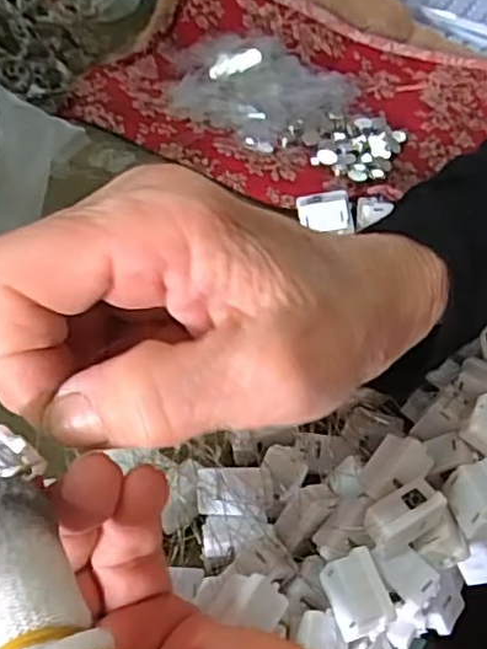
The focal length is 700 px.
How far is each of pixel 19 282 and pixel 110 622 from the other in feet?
0.295

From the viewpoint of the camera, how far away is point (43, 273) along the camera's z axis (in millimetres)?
163

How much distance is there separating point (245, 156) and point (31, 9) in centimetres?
19.0

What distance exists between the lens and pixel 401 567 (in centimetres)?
22.6

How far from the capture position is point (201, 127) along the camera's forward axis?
0.442 metres

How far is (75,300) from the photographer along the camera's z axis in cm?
16.9

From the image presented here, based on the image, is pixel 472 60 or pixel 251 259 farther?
pixel 472 60

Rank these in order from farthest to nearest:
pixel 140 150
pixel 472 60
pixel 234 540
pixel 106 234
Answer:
pixel 472 60 > pixel 140 150 > pixel 234 540 > pixel 106 234

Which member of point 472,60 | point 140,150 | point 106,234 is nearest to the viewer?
point 106,234

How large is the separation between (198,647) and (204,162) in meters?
0.309

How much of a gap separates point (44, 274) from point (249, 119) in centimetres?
30.8

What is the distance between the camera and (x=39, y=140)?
0.369 m

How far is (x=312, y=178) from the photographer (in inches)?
16.27

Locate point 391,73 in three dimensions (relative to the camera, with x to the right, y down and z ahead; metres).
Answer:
(0.105, -0.172, 0.493)

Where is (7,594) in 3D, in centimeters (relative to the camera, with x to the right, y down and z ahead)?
(-4.5, 5.3, 14.2)

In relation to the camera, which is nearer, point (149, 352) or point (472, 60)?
point (149, 352)

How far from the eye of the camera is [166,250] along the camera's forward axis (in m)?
0.163

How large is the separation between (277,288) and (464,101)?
36.3 cm

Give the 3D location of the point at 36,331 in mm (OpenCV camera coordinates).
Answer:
(-46, 2, 170)

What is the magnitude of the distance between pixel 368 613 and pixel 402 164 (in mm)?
294

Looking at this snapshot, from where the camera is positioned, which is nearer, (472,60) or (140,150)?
(140,150)

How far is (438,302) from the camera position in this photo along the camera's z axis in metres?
0.210

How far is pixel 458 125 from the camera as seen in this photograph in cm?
45.1
